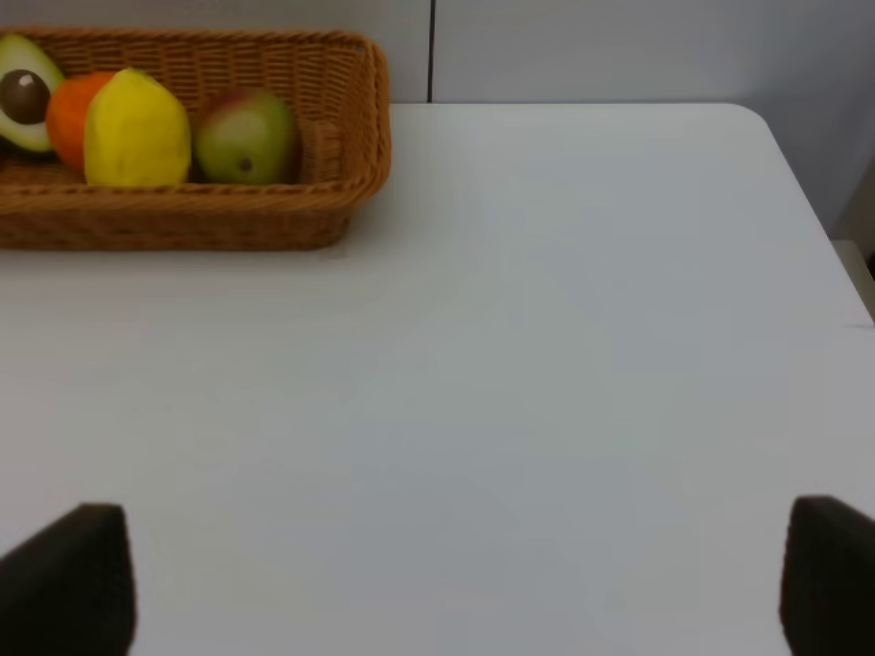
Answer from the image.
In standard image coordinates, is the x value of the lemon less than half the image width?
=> Yes.
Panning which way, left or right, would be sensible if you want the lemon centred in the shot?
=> Left.
